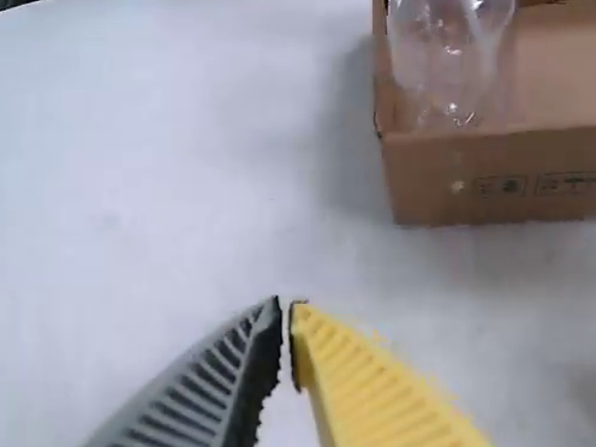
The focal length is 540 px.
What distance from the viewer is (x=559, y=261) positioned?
0.732ft

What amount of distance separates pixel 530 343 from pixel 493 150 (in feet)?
0.247

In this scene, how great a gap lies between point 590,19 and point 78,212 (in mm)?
310

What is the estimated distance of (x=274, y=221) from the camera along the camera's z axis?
0.272 meters

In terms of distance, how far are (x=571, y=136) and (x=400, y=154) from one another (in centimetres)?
6.2

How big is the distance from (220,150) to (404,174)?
12.5 cm

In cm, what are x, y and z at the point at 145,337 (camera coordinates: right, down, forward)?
(-6.9, 5.1, 25.0)

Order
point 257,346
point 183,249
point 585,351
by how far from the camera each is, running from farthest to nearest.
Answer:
point 183,249, point 585,351, point 257,346

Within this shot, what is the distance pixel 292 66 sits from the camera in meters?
0.340

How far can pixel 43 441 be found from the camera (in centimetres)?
23.2

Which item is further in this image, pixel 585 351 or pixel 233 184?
pixel 233 184

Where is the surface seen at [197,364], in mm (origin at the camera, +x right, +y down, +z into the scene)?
(-19, 27, 107)

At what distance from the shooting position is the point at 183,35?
1.269 feet

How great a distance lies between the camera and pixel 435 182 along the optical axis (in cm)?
22.5

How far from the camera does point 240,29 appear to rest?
14.78 inches

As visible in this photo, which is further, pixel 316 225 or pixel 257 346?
pixel 316 225

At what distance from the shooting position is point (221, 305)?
0.820 ft

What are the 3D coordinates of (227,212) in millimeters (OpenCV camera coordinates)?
(-36, -6, 282)

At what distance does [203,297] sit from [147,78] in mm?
183

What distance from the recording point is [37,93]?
38.8 centimetres

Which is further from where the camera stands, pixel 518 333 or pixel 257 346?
pixel 518 333

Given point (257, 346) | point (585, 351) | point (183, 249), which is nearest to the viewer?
point (257, 346)

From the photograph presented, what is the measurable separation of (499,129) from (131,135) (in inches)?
8.85
